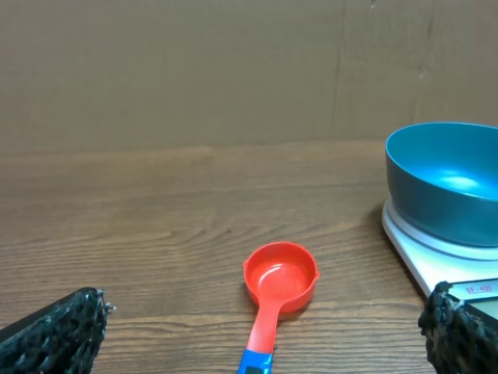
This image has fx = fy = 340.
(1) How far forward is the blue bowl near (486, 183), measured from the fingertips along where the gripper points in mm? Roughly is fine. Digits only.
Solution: 275
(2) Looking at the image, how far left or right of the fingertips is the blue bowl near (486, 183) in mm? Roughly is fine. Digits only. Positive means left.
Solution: -247
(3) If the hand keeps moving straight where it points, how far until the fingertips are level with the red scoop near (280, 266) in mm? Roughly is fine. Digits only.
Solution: 185
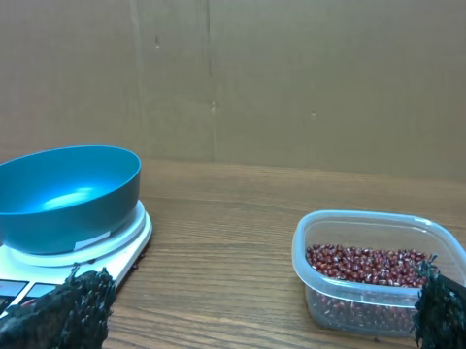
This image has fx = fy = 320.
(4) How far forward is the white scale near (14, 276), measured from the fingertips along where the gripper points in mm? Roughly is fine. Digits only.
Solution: 168
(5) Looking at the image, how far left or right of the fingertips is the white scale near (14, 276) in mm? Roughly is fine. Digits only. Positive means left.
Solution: +256
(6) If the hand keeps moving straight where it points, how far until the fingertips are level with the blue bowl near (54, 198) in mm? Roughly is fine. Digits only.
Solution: 278
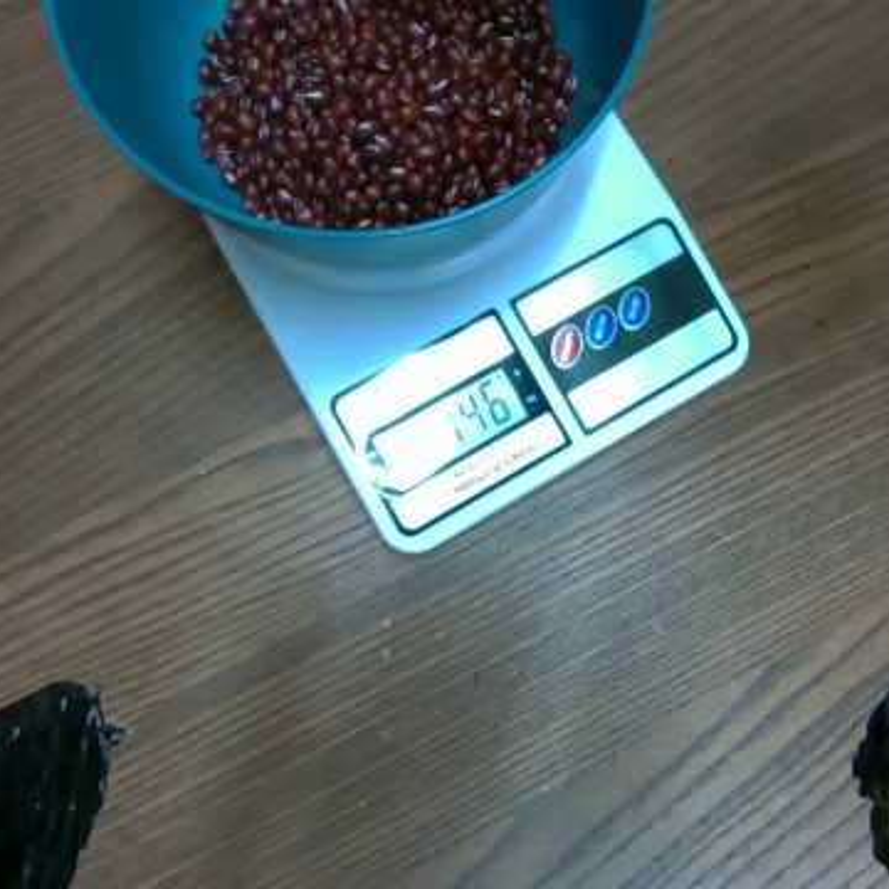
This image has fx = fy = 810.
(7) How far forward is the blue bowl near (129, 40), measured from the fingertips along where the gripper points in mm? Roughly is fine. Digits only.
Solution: 205
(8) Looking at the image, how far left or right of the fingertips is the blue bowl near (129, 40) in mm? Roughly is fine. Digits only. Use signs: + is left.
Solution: +113
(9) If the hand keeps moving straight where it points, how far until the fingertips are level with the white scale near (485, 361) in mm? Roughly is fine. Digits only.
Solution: 201
